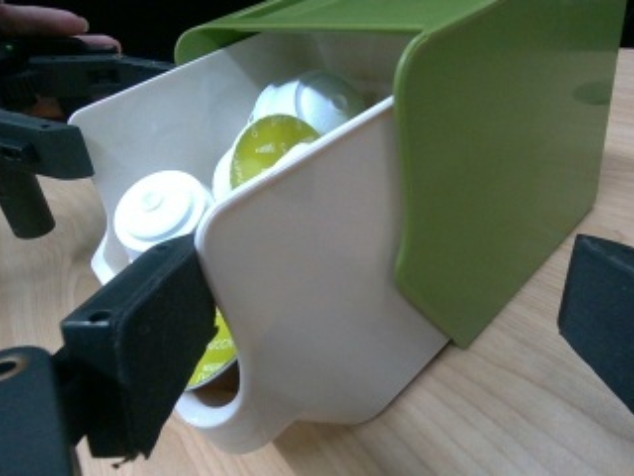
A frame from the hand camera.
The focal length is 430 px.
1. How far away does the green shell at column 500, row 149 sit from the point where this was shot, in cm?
It's about 14cm away.
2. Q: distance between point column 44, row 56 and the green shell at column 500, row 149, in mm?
About 255mm, straight-line.
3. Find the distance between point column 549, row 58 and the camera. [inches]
6in from the camera.
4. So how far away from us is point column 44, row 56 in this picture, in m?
The depth is 0.25m.
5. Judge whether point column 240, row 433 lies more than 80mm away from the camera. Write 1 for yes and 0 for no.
1
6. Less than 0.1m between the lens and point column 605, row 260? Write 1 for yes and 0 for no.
1
